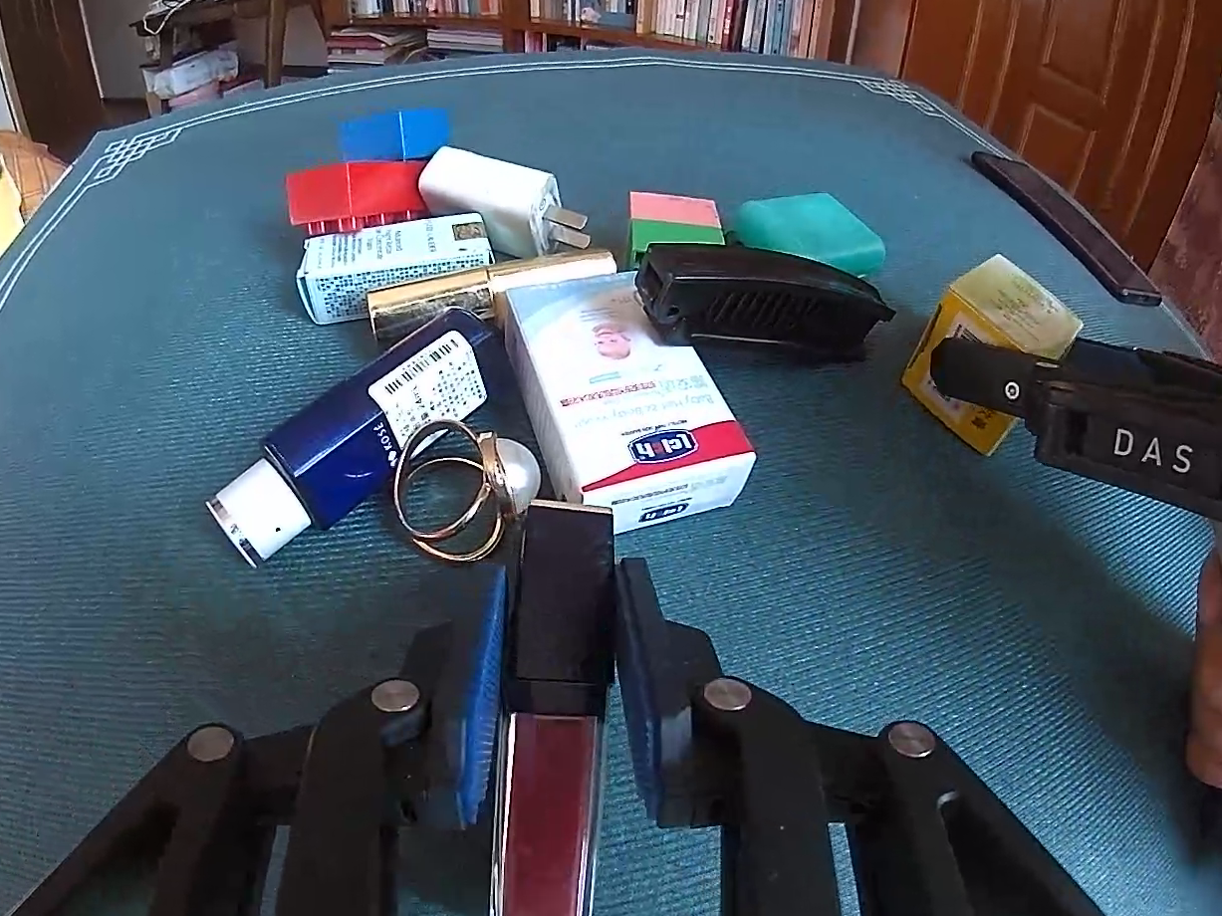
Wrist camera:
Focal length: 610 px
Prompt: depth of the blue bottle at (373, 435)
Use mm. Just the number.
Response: 145

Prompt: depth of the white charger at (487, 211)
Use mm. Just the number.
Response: 207

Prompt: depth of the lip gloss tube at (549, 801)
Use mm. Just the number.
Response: 90

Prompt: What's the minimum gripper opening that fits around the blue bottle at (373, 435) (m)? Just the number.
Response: 0.027

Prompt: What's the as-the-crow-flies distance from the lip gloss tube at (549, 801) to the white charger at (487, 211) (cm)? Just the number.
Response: 18.4

